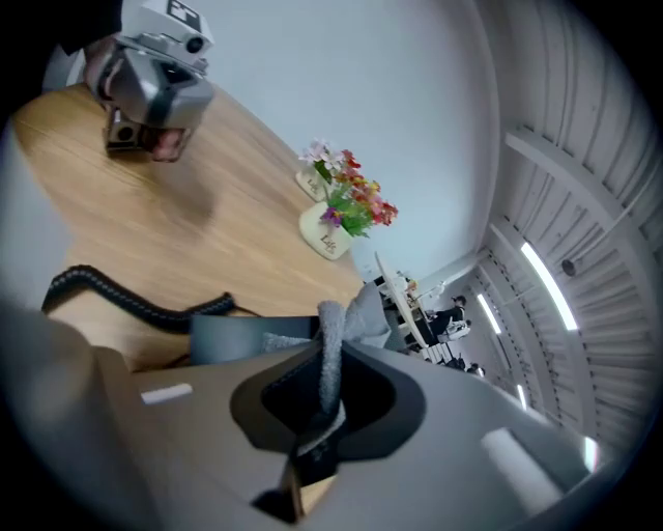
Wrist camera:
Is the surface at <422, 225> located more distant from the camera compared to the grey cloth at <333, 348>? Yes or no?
Yes.
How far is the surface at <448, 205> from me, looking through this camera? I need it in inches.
Around 66.2 in.
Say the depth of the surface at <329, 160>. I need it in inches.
Around 15.8 in.
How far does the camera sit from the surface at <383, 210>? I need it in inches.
Around 11.1 in.
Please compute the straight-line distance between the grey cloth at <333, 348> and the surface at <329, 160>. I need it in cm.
Around 46.9 cm.
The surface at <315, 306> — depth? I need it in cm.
Around 23.4 cm.
